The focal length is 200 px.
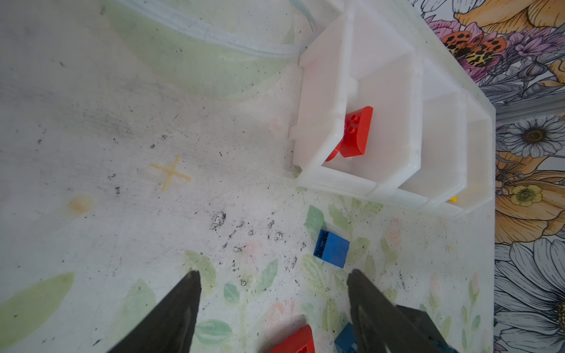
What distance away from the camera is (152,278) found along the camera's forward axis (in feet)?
0.52

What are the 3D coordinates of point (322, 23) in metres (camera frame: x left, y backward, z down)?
(-0.063, -0.270, -0.188)

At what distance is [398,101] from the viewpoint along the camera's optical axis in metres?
0.23

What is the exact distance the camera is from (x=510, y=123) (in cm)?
60.7

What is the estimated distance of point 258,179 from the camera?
20.9 centimetres

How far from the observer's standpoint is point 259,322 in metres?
0.20

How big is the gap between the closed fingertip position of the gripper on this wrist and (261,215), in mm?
114

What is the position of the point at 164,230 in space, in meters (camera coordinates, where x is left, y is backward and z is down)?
(0.093, -0.166, 0.046)

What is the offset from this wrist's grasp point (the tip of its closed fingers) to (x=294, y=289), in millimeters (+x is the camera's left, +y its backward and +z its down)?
(-20, -125, 73)

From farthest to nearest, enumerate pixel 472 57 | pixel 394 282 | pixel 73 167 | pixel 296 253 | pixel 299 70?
pixel 472 57 → pixel 394 282 → pixel 299 70 → pixel 296 253 → pixel 73 167

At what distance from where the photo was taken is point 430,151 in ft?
0.98

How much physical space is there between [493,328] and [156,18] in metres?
0.84

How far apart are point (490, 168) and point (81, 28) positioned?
1.798 feet

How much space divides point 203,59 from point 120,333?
0.22 m

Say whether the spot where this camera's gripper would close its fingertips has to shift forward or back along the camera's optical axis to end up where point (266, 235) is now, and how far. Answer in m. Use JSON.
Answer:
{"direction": "forward", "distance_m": 0.113}

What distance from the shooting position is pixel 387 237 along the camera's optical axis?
1.001 feet

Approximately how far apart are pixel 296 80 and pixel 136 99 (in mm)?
167

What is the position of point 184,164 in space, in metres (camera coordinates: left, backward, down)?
(0.081, -0.176, -0.005)

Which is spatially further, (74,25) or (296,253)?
(296,253)

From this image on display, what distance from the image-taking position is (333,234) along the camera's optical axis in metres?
0.23

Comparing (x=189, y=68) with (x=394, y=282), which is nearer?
(x=189, y=68)

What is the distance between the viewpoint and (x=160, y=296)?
0.527ft

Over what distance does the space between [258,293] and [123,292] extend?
114 mm

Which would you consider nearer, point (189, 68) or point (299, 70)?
point (189, 68)

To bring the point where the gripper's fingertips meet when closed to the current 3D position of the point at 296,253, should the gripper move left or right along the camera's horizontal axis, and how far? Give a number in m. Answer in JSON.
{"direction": "right", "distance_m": 0.022}

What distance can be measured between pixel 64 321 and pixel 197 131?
0.16 m

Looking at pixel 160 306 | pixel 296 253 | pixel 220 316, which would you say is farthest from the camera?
pixel 296 253
